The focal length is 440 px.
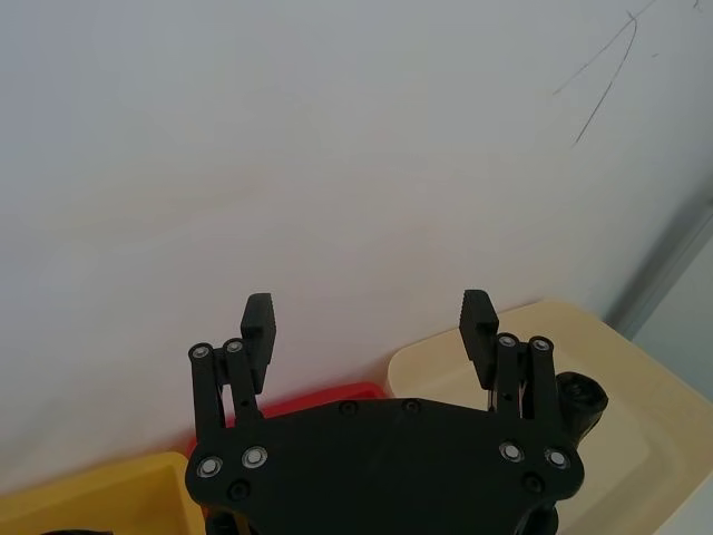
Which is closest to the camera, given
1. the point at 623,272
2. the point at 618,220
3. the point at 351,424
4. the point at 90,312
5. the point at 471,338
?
the point at 351,424

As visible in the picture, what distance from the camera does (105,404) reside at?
0.896ft

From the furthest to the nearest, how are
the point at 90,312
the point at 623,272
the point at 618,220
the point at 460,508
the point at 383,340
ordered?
the point at 623,272 > the point at 618,220 > the point at 383,340 > the point at 90,312 > the point at 460,508

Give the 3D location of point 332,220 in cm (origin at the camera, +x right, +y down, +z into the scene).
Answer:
(-1.6, -3.5, 31.2)

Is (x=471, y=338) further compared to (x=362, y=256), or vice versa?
(x=362, y=256)

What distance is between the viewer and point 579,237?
584 mm

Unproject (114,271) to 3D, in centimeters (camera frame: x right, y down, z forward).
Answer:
(-12.9, 0.1, 23.4)

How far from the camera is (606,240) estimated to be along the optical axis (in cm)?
63.9

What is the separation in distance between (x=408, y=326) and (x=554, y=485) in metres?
0.360

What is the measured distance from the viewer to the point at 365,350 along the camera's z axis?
0.430 metres

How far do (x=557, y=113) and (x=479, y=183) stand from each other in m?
0.103

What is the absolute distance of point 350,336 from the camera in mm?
401

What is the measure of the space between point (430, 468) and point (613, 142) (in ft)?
1.691

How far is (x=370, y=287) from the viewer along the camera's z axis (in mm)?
380

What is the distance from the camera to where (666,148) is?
1.888 ft

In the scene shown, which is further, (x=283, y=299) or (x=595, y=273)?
(x=595, y=273)

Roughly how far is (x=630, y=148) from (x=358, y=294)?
396 mm

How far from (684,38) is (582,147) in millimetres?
153

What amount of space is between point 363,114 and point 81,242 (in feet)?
0.582

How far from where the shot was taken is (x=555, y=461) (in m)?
0.101

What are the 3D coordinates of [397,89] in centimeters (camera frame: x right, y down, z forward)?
(2.7, -11.8, 28.6)

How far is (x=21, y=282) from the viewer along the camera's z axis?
0.208 metres

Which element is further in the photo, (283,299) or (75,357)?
(283,299)
